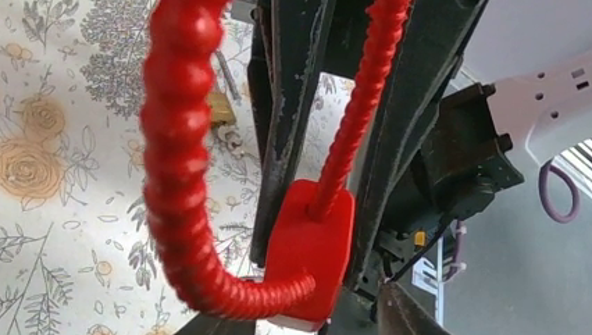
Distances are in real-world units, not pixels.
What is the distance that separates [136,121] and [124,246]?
0.100 meters

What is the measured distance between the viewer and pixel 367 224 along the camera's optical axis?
0.504 feet

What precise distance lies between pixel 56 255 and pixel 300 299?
0.272m

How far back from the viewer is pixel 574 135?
1.393 ft

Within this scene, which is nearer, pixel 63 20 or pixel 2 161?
pixel 2 161

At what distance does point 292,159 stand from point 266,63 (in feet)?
0.169

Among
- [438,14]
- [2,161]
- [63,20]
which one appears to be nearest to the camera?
[438,14]

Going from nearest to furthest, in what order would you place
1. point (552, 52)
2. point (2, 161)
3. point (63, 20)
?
point (2, 161), point (63, 20), point (552, 52)

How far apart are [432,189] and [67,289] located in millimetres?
278

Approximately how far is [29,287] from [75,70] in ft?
0.539

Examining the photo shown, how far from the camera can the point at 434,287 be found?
55.8 cm

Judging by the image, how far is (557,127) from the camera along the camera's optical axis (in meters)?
0.420

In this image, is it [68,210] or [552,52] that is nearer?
[68,210]

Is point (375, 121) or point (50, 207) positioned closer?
point (375, 121)

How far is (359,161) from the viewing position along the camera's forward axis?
157 millimetres

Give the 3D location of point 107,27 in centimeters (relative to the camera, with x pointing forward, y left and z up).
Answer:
(47.2, 14.3, 10.6)

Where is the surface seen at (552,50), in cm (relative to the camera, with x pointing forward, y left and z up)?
(48.5, -20.9, 9.5)

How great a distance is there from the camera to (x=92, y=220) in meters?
0.388

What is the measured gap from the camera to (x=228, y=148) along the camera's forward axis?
48.6 cm

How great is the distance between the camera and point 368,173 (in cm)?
15.2

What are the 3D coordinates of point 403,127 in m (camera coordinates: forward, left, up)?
(0.150, -0.027, 0.010)

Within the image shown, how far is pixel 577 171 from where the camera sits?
35.32 inches

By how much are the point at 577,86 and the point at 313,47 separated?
0.335 m
